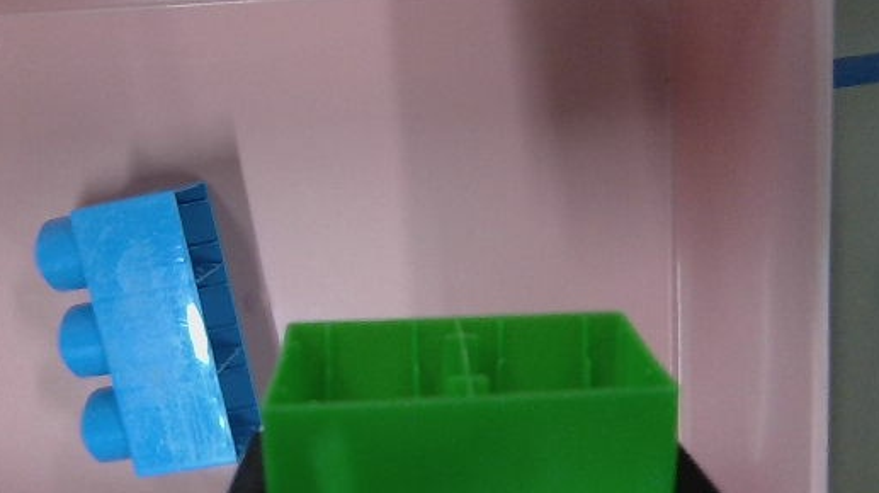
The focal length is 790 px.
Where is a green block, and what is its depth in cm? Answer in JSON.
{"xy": [483, 451], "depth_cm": 11.7}
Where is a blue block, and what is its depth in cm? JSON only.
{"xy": [157, 328], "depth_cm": 25.9}
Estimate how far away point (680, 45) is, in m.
0.27
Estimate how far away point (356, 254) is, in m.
0.29
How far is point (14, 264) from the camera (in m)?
0.30
